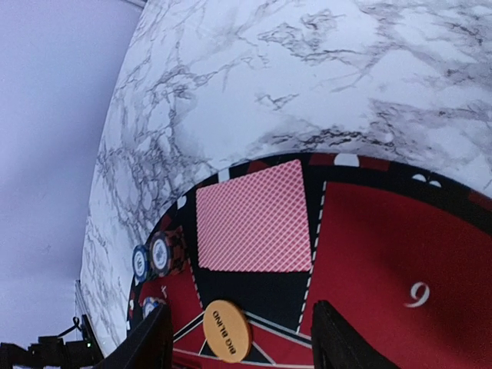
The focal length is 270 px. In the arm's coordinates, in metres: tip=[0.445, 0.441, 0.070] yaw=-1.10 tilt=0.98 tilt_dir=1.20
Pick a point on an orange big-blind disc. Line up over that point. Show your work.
Orange big-blind disc: pixel (226, 327)
Going straight down, the gripper lands at: (314, 292)
Error right in the image ≈ -0.069 m
Error up in the image ≈ -0.034 m
Image right, in the arm's axes = (cos(yaw), sin(yaw)) = (cos(-1.10), sin(-1.10)) = (0.454, -0.891)
Image up, in the arm's axes = (-sin(yaw), cos(yaw)) = (0.891, 0.454)
Move = error right × image right + error up × image up = -0.069 × (0.454, -0.891) + (-0.034) × (0.891, 0.454) = (-0.062, 0.046) m
Target = tip + move = (0.445, 0.441) + (-0.062, 0.046) = (0.383, 0.487) m
Distance to move = √((-0.062)² + 0.046²) = 0.077 m
Lined up before the move (within 0.02 m)? 0.077 ≥ 0.02, so no
